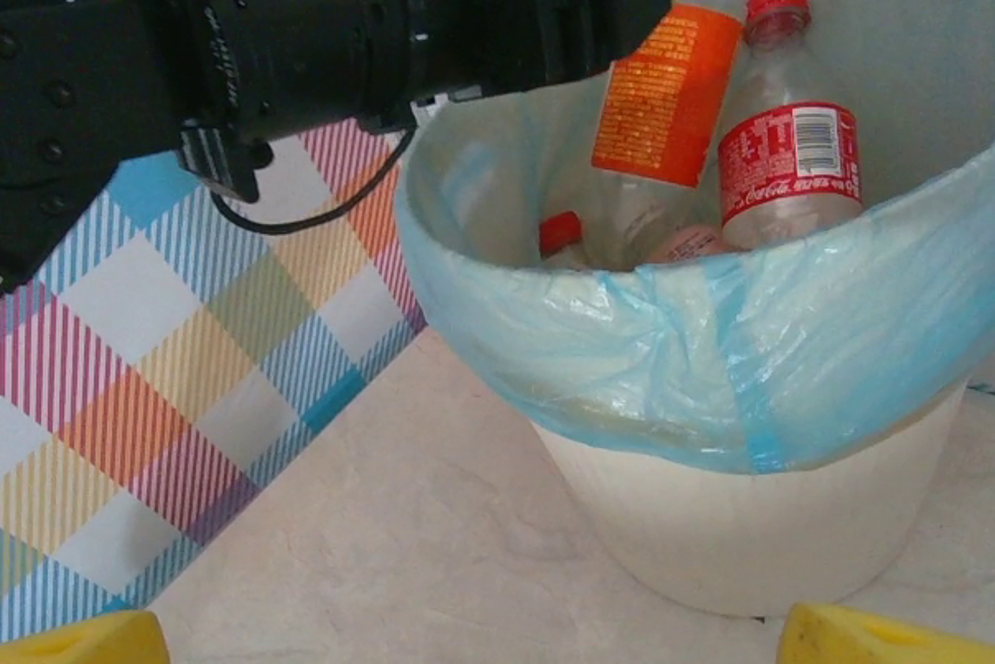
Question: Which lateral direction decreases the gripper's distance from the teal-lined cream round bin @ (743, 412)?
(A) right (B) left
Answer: (A)

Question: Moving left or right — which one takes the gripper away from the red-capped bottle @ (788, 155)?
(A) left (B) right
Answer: (A)

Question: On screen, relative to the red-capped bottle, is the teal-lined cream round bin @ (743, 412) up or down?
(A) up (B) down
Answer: (B)

